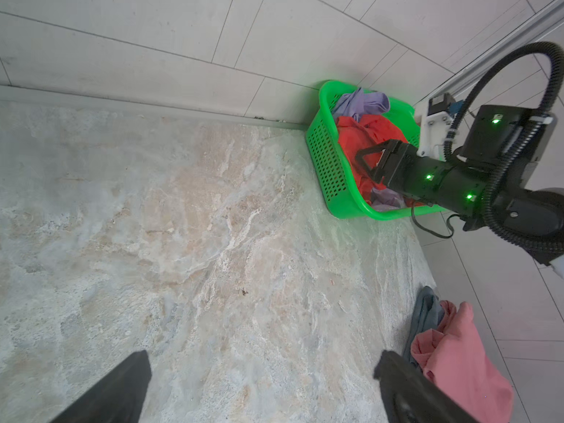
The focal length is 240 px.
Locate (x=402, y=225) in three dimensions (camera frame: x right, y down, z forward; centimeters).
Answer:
(29.3, 3.5, 62.2)

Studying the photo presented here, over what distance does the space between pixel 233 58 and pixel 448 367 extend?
584 millimetres

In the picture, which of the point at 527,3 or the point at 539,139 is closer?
the point at 539,139

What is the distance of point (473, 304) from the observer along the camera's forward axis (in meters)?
0.616

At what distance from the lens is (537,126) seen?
9.96 inches

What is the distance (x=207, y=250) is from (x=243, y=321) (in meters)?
0.103

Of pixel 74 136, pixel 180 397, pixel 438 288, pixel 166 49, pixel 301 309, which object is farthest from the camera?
pixel 438 288

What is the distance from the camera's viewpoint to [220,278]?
0.329 meters

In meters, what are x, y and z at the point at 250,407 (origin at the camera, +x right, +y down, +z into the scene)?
(-0.040, 0.229, 0.295)

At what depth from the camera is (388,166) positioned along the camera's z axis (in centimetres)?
38.7

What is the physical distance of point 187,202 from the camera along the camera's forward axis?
1.112ft

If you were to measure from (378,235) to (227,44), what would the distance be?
449 mm

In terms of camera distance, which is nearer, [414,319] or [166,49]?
[166,49]

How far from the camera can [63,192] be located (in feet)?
0.863

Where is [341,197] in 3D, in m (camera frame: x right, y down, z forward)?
(0.105, -0.021, 0.448)

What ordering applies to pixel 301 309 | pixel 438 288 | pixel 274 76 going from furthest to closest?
1. pixel 438 288
2. pixel 274 76
3. pixel 301 309

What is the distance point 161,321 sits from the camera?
10.73 inches

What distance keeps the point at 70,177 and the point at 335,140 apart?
38.3cm

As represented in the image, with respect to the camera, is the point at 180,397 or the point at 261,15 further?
the point at 261,15

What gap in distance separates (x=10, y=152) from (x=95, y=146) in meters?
0.078

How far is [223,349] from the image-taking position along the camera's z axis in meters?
0.300

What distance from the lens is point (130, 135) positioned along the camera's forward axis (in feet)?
1.076

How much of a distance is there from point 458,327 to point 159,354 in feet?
1.752
